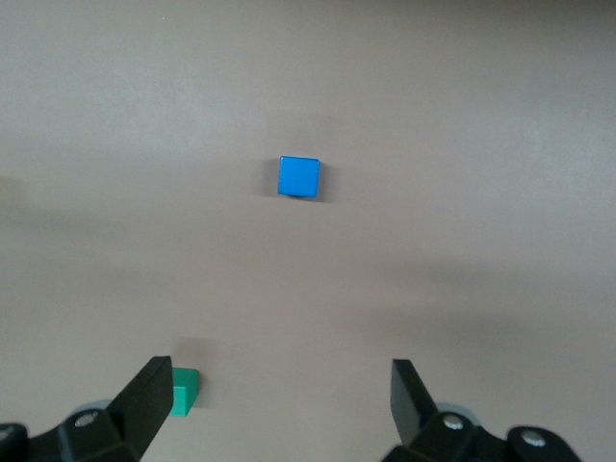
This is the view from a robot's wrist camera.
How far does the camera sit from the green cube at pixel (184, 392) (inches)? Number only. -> 21.0
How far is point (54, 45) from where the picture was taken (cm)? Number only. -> 50.9
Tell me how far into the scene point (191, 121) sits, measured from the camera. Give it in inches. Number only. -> 20.5
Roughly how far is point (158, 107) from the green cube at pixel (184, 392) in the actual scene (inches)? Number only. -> 16.0
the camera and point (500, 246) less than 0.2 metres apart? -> no
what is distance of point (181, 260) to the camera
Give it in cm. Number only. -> 55.3
